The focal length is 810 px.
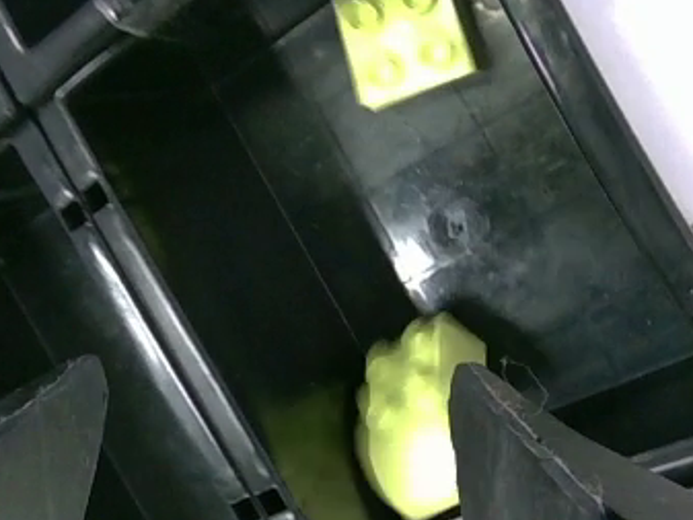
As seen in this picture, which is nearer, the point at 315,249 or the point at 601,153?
the point at 601,153

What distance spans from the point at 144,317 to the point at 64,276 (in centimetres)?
11.7

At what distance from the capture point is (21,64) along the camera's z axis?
189mm

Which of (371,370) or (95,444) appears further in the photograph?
(371,370)

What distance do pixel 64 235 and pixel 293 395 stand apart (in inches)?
5.04

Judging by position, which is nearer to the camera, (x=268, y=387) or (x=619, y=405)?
(x=268, y=387)

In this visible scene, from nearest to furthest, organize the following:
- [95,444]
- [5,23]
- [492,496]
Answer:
[492,496] → [95,444] → [5,23]

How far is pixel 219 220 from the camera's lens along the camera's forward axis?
0.760 ft

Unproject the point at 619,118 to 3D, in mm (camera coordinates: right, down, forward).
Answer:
(51, -27, 156)

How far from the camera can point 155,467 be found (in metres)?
0.31

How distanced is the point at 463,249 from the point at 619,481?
160 millimetres

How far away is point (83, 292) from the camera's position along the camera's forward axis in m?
0.30

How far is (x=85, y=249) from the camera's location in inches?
7.97

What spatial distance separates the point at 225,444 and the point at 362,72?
10.8 cm

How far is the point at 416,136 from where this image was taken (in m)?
0.24

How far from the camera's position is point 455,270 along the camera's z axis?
0.25 m

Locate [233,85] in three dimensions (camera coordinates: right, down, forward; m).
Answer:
(-0.037, -0.056, 0.260)

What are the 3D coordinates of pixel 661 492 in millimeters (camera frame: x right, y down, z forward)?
(34, 25, 88)

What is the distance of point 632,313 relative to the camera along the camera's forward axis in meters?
0.24

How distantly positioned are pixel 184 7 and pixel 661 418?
16.2 centimetres

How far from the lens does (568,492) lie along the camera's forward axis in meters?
0.09

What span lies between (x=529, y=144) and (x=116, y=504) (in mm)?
207

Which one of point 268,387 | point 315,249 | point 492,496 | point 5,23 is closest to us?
point 492,496
